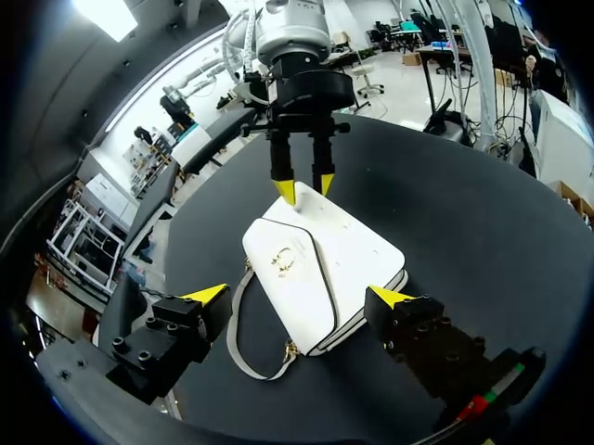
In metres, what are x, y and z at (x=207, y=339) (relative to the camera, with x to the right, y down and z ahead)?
(-0.043, 0.057, 0.074)

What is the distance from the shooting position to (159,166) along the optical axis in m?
4.04

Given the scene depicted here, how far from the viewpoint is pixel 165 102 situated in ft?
9.59

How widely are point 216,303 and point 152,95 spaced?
18.915 feet

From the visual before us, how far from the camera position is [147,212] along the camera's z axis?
1.21 m

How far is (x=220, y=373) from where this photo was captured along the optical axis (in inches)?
8.68

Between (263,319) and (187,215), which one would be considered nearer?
(263,319)

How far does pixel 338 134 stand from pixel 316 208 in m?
0.29

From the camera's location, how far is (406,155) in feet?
0.98

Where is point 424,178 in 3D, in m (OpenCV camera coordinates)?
(0.198, -0.065, 0.253)

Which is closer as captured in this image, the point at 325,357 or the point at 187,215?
the point at 325,357

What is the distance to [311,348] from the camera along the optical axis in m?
0.15

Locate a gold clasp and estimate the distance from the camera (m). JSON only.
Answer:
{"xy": [283, 262], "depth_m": 0.218}

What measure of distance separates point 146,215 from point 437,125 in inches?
82.46

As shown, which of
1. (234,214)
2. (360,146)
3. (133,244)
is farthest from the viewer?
(133,244)

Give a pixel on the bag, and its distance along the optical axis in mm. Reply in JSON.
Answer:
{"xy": [343, 260], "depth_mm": 186}

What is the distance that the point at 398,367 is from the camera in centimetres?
13.8

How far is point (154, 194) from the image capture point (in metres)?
1.50

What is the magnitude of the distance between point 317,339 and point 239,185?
1.551 ft
